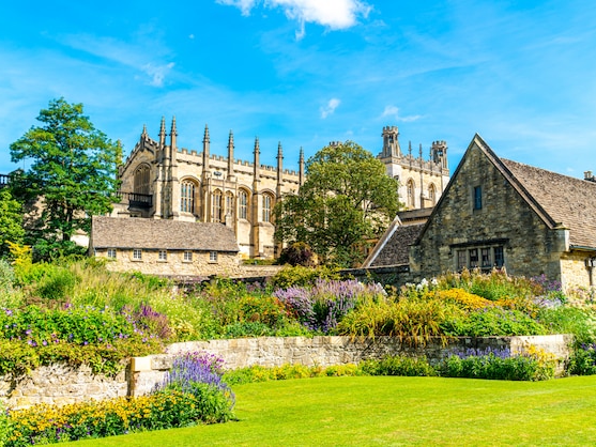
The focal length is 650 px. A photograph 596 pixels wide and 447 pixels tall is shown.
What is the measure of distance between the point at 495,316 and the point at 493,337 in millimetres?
1487

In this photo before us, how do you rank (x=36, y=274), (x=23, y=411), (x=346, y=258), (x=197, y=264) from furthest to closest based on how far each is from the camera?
1. (x=346, y=258)
2. (x=197, y=264)
3. (x=36, y=274)
4. (x=23, y=411)

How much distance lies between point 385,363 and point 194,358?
4.45m

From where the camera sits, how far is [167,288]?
72.7 ft

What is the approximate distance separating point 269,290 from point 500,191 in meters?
8.57

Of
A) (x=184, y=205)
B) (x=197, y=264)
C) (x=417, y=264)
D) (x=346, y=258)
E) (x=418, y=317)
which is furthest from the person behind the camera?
(x=184, y=205)

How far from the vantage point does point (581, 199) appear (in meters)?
23.7

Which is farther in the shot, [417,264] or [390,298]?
[417,264]

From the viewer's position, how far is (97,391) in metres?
10.4

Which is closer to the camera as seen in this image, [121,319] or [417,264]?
[121,319]

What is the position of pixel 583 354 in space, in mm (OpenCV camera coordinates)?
(6156, 2825, 14052)

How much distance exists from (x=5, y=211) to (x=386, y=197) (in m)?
27.2

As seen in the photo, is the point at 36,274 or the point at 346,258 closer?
the point at 36,274

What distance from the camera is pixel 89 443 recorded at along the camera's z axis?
8.43 meters

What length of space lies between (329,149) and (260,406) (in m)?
44.7

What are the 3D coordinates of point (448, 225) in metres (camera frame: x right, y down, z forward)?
(5.51, 0.06, 23.76)

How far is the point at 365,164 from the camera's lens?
5053cm

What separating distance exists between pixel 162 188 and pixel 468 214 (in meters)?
50.8

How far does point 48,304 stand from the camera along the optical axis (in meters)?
12.9

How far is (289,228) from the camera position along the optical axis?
5031cm

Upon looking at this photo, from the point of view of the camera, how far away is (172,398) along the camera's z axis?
9.60 meters

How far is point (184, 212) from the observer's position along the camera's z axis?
71.2 metres

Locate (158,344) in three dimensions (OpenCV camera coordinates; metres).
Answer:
(-2.54, 2.22, 11.78)
